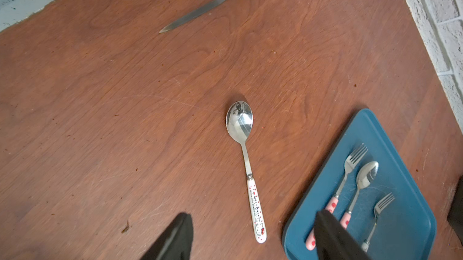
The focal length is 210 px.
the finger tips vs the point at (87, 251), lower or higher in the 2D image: higher
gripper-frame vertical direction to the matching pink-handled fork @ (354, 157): down
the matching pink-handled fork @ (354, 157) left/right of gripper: right
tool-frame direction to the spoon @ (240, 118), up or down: down
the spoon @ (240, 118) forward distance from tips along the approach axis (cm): 15.6
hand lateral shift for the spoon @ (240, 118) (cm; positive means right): -1.9
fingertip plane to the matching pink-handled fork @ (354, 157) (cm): 22.0
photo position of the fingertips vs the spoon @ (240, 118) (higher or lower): lower
